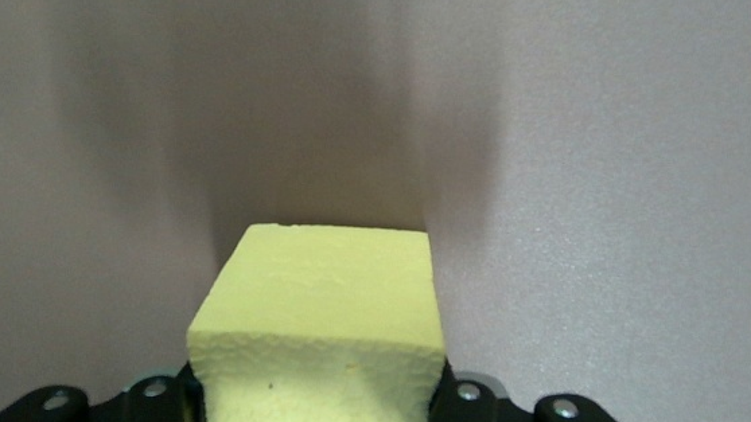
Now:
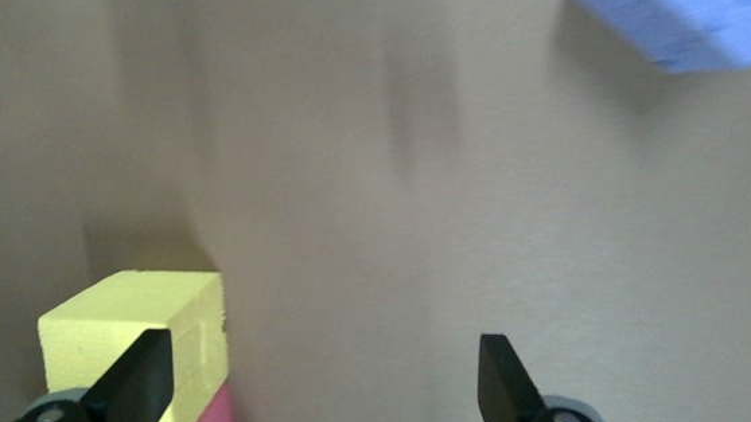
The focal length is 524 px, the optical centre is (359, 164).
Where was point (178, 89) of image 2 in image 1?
out of view
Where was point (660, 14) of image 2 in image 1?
out of view
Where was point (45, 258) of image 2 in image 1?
[105, 208]
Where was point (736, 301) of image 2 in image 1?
out of view
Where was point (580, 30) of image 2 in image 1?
out of view
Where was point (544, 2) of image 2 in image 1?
out of view
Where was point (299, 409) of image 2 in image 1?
out of view
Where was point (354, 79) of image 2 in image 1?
out of view
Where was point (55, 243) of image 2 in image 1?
[124, 187]
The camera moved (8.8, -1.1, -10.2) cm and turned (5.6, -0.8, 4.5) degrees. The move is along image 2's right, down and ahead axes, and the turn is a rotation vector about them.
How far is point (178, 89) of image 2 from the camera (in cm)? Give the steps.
In image 1: out of view, so can't triangulate
Depth by eye ≈ 26.0 cm
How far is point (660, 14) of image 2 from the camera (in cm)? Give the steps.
In image 1: out of view, so can't triangulate
Depth by eye ≈ 17.8 cm
